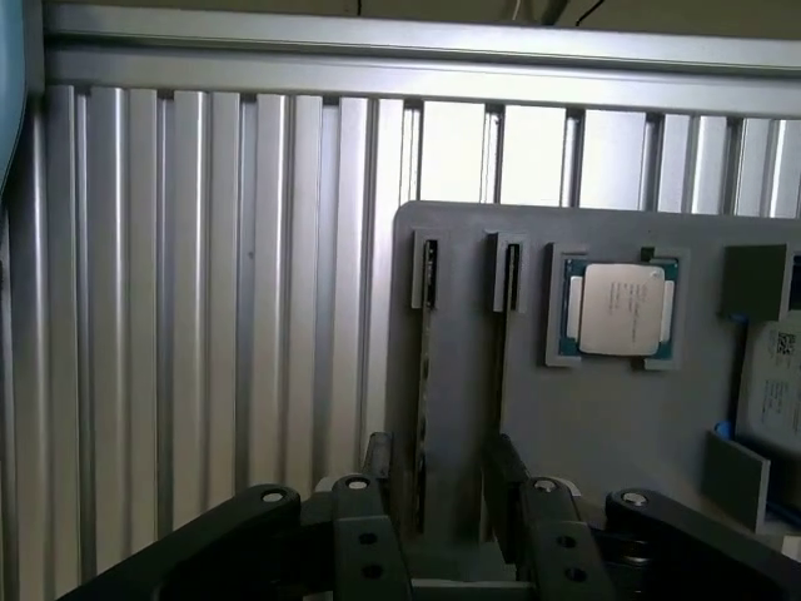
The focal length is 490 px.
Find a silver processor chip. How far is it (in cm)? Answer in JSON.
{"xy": [623, 294], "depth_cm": 22.5}
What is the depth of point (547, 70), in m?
0.238
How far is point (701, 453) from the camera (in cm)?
24.5
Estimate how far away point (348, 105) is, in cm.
23.7
